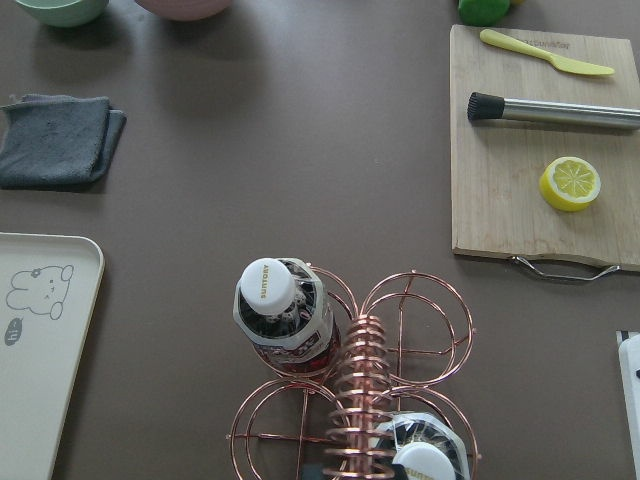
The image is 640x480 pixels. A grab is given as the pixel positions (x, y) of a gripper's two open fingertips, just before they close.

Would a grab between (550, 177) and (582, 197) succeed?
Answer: No

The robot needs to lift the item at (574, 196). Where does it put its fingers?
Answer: [[536, 165], [598, 208]]

